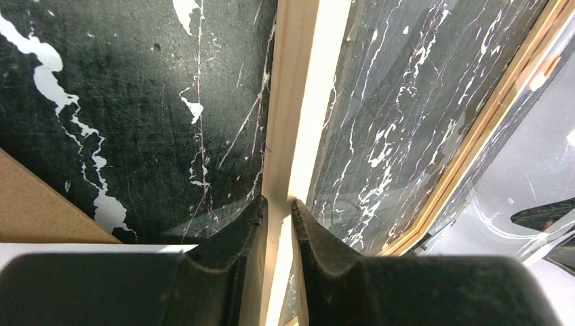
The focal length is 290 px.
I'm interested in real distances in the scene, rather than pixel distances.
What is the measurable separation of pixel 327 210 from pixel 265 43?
15.2cm

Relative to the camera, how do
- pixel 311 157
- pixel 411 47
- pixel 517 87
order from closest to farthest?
pixel 311 157, pixel 411 47, pixel 517 87

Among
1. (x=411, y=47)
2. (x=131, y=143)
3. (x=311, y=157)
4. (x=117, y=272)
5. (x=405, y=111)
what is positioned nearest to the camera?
(x=117, y=272)

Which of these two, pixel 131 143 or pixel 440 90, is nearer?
pixel 131 143

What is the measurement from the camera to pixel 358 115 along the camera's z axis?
0.177 meters

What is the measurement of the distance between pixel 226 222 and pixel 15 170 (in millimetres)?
94

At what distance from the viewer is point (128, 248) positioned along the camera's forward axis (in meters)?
0.112

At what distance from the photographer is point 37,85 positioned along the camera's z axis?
73 millimetres

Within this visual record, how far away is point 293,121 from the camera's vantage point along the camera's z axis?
0.118m

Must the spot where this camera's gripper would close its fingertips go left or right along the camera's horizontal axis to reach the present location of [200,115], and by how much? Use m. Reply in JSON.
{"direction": "left", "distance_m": 0.028}

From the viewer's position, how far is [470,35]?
21.0cm

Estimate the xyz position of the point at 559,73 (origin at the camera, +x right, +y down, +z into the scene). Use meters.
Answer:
(0.526, -0.174, 0.549)

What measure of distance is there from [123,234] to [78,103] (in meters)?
0.059

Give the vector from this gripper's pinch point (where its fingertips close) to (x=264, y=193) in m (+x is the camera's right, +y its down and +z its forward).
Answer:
(-0.007, -0.003, 0.007)

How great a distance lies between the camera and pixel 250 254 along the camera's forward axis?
8.1 cm

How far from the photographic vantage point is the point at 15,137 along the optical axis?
76 mm

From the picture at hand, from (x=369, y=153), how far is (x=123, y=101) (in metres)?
0.173

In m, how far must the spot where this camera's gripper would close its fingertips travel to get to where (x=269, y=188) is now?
0.007

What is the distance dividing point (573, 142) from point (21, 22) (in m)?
0.802

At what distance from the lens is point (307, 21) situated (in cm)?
9.7

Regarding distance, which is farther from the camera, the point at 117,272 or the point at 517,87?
the point at 517,87

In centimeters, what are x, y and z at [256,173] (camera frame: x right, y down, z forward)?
(-1.3, 0.4, 14.9)

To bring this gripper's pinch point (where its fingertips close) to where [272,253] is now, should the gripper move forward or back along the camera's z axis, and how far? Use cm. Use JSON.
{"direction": "forward", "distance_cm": 2.2}

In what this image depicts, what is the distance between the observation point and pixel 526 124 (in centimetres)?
60.6

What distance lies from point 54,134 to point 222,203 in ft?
0.253

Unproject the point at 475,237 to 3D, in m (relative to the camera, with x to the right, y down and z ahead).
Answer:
(0.519, 0.191, 0.778)

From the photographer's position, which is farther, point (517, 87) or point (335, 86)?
point (517, 87)
